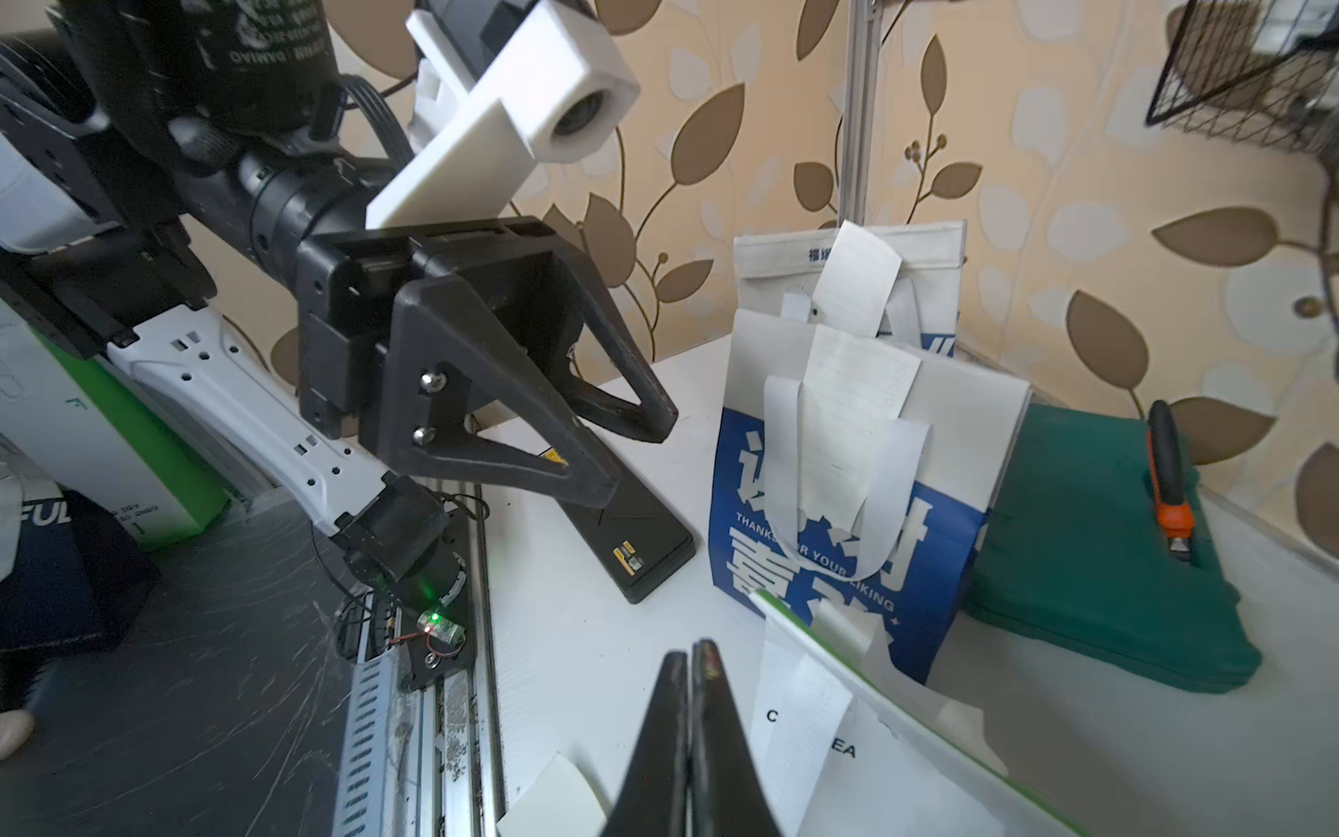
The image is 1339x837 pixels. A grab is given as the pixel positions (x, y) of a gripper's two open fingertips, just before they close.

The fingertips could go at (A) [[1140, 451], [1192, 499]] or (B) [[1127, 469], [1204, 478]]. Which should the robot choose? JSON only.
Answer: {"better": "B", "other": "finger_hits_object"}

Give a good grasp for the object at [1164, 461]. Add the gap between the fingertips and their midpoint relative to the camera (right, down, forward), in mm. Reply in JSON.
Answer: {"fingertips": [[1137, 466], [1193, 471]], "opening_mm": 39, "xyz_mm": [424, 49, 410]}

